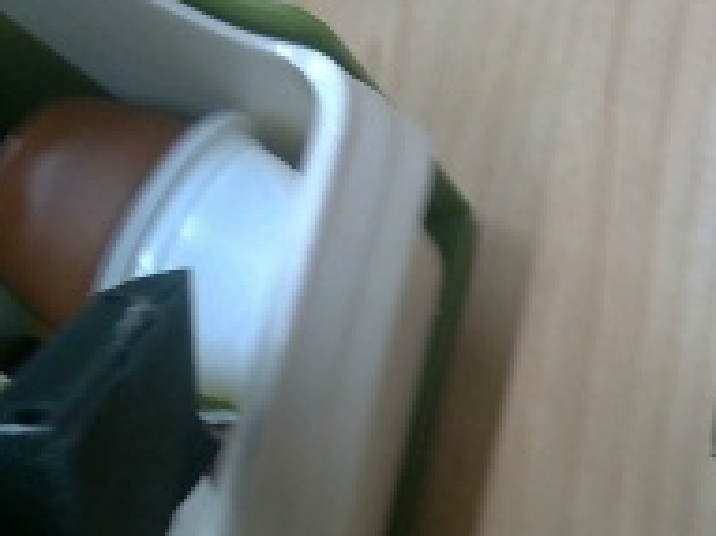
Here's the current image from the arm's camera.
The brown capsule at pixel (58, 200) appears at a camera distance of 13.9 centimetres.
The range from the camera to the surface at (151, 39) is 13.3 centimetres.
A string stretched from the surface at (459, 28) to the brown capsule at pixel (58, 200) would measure 12.4 centimetres.
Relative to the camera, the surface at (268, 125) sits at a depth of 14.7 centimetres.
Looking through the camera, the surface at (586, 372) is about 14.6 centimetres away.
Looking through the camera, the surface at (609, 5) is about 17.6 centimetres away.
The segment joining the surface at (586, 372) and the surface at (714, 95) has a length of 5.5 centimetres.
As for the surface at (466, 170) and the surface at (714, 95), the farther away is the surface at (466, 170).
